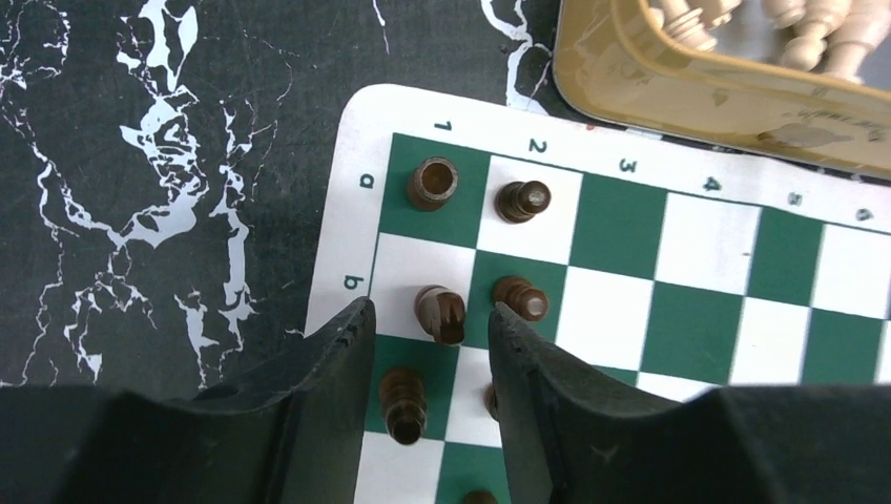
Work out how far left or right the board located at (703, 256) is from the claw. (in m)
0.110 right
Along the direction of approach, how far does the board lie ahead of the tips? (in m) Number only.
0.035
